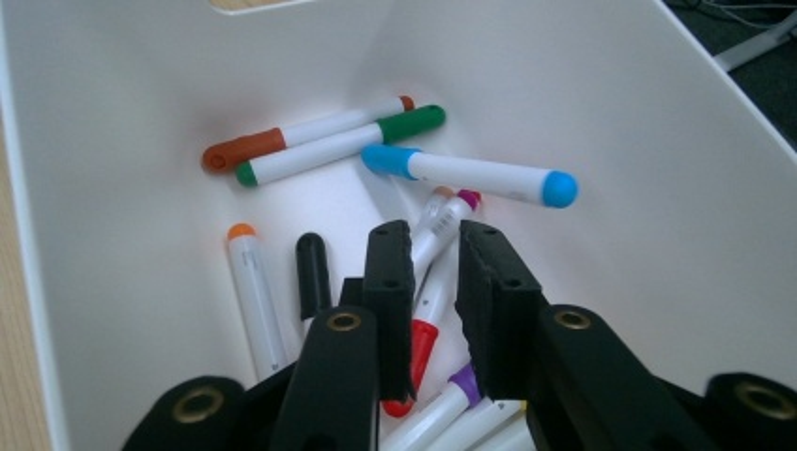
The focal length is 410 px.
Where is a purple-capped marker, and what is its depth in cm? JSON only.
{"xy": [423, 425], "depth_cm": 19.6}
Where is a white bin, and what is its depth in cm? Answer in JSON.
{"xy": [579, 89], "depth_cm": 18.3}
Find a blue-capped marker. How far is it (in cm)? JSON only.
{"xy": [546, 186], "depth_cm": 16.8}
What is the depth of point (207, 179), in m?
0.23
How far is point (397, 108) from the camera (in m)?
0.27
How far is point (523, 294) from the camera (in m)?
0.07
